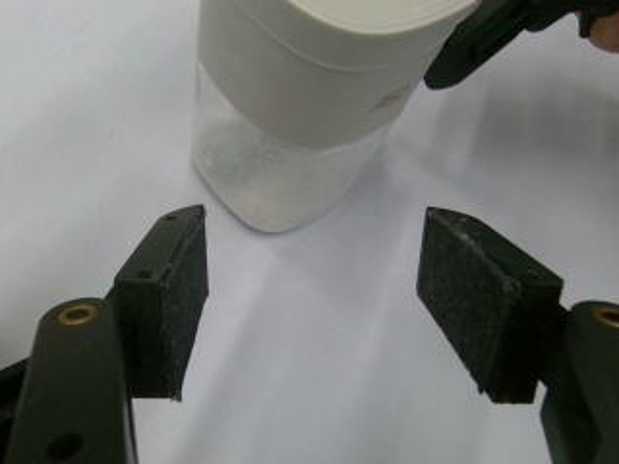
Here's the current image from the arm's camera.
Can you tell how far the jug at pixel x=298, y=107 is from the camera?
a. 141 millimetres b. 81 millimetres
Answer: a
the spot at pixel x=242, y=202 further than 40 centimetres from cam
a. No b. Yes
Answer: a
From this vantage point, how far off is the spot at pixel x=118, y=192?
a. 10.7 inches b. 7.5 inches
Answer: b
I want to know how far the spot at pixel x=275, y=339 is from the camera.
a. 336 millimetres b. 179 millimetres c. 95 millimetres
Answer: b
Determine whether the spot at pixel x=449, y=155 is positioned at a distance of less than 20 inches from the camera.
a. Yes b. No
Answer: a
